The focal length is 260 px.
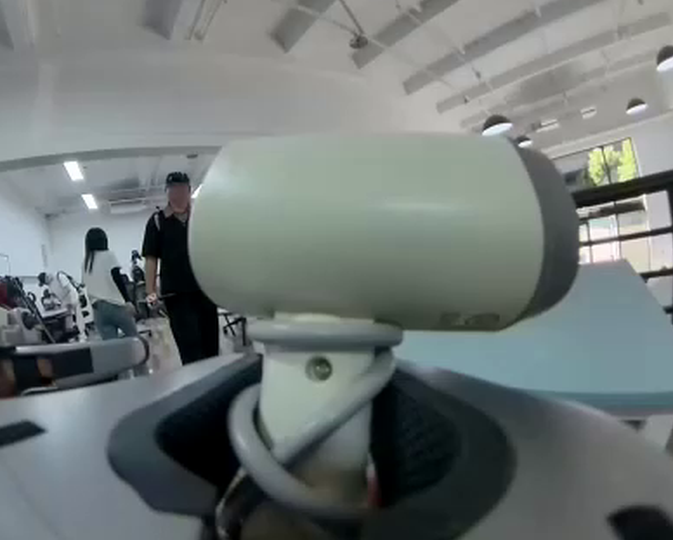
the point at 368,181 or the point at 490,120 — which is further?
the point at 490,120

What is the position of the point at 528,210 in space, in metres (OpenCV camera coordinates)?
(0.055, -0.015, 0.066)

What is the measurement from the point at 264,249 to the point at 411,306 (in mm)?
45

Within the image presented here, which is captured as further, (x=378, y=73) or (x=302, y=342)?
(x=378, y=73)

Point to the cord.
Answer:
(280, 471)

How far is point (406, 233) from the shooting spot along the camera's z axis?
6.8cm

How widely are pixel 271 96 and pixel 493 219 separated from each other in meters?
3.291

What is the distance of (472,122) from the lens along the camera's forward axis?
18.991 feet

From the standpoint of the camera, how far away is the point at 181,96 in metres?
1.903

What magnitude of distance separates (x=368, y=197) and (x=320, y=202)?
13mm

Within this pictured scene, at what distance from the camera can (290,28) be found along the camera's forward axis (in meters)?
2.340

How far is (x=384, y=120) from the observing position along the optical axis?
4072 mm

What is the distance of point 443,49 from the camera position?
3373 mm

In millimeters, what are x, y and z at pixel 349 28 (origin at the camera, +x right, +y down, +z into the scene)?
(174, -2316, 1911)

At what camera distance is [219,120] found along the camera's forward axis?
2177 mm

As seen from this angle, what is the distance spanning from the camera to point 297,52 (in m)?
2.767

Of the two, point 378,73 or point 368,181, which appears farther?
point 378,73

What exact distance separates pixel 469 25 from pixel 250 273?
16.498 feet
